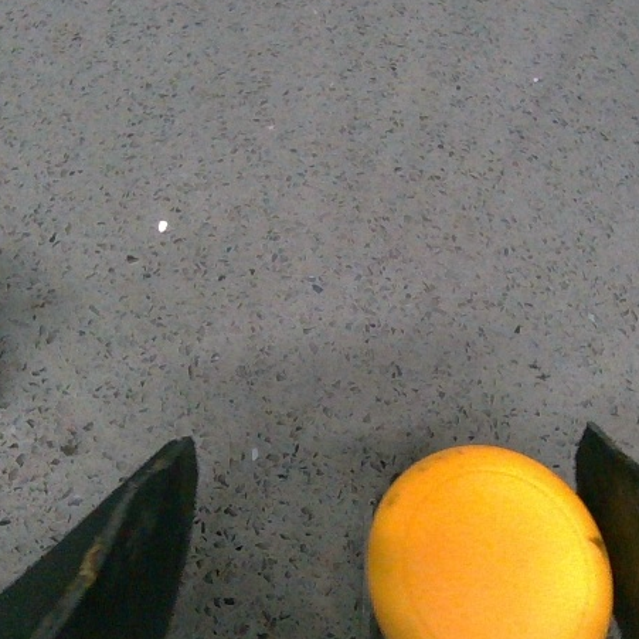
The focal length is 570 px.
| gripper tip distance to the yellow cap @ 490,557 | 2.8 cm |
